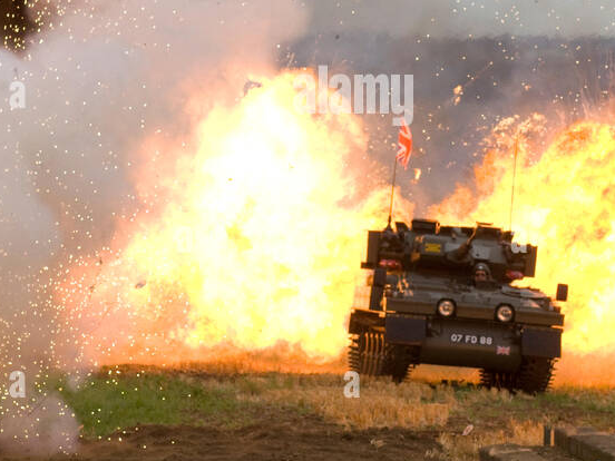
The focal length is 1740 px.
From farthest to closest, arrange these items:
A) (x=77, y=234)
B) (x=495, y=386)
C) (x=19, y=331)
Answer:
(x=495, y=386)
(x=77, y=234)
(x=19, y=331)

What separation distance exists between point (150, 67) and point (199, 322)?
16.1 ft

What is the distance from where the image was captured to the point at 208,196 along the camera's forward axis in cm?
3354

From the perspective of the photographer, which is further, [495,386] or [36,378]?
[495,386]

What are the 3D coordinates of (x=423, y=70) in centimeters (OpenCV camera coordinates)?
(365, -501, 5447)

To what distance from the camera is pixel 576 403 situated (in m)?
27.5

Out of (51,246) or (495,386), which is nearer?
(51,246)

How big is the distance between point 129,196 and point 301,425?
260 inches

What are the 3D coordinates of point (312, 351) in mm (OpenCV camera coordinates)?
(98, 2304, 33468)

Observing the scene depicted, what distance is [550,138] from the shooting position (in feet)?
116

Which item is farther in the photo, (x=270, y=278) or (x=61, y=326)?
(x=270, y=278)

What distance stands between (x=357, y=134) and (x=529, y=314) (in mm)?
7961

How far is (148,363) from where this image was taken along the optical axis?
3095 centimetres

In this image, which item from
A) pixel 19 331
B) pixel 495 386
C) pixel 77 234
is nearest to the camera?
pixel 19 331

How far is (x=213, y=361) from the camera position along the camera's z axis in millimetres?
31765

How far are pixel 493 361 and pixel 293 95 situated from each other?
8.46m

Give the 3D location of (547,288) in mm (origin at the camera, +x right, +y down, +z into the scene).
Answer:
(4778, 1164, 34699)

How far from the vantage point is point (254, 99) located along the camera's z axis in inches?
1354

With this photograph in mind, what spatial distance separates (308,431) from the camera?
2302 cm

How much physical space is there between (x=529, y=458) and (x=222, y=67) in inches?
681

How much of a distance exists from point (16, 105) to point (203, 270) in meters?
11.1

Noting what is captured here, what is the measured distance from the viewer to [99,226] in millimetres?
25598

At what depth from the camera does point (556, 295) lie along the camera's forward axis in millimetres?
29422
